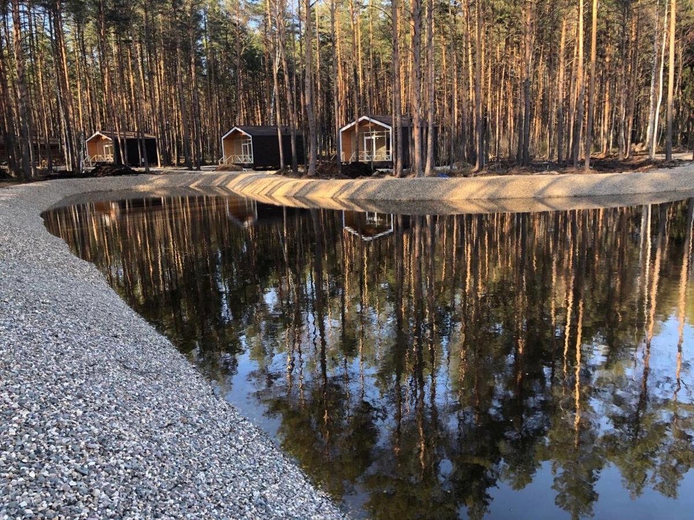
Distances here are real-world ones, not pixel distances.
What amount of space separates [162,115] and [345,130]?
22.2m

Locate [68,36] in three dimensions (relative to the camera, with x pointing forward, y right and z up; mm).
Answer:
(55312, -28934, 23286)

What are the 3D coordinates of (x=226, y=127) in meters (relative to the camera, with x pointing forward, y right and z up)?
(60.53, -13.65, 15.03)

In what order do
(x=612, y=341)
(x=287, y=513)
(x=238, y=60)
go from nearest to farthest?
(x=287, y=513) → (x=612, y=341) → (x=238, y=60)

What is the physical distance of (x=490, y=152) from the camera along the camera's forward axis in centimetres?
5216

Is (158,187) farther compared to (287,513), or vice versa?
(158,187)

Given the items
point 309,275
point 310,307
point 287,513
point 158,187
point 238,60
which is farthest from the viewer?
point 238,60

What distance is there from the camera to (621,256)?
12.9 meters

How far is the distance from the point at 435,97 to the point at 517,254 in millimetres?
42812

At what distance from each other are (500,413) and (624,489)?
1.46m

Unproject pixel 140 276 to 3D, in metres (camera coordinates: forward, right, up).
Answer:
(12.42, -4.82, -0.38)

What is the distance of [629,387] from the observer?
6.25 meters

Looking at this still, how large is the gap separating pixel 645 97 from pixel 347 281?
4955 centimetres

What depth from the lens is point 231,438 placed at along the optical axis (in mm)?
5074

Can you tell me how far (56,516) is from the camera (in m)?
3.10

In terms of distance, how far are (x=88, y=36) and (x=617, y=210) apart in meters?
49.7

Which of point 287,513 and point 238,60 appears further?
point 238,60

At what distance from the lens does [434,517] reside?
424cm

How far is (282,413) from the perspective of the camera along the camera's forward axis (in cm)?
597

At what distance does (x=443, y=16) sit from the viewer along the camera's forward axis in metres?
38.5

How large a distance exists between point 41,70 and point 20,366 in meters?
50.1

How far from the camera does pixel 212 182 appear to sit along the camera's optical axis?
39.5 m

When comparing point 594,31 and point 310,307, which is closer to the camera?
point 310,307
